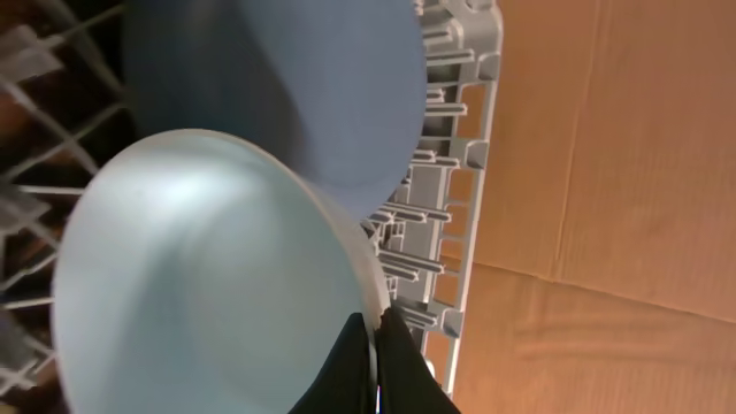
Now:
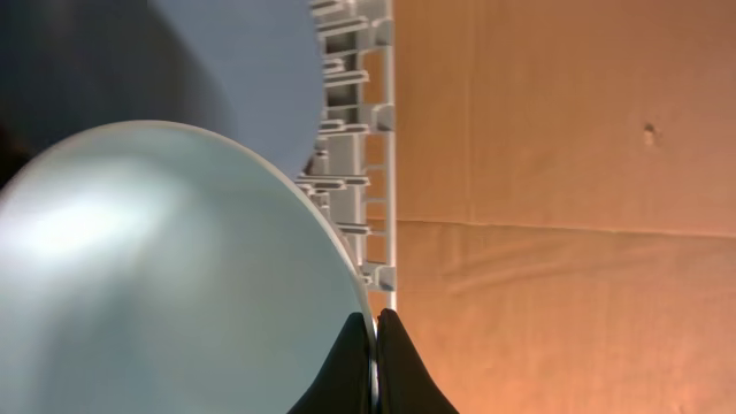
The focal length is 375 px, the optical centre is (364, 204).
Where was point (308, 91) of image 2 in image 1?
[408, 119]
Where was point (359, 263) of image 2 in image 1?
[425, 301]
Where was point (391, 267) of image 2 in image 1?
[459, 312]
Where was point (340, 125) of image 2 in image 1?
[432, 157]
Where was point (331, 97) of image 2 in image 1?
[426, 126]
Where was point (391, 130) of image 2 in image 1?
[482, 168]
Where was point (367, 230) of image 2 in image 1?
[440, 268]
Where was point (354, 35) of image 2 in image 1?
[459, 67]
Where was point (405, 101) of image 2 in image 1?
[500, 140]
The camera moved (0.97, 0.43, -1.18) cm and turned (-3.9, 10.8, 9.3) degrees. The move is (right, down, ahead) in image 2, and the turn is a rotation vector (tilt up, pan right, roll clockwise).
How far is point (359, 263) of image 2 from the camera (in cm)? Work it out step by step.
Match in image 1: (425, 301)
Lens distortion: small
Without the rotation = (425, 301) rotated by (3.9, -10.8, -9.3) degrees = (366, 268)
Disparity in x = 366 - 359 = 7 px, too small to triangulate
Depth by eye ≈ 44.7 cm
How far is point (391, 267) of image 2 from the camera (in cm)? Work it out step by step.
Match in image 1: (459, 312)
Lens distortion: small
Without the rotation = (459, 312) rotated by (3.9, -10.8, -9.3) degrees = (399, 272)
Disparity in x = 399 - 391 = 8 px, too small to triangulate
Depth by eye ≈ 44.0 cm
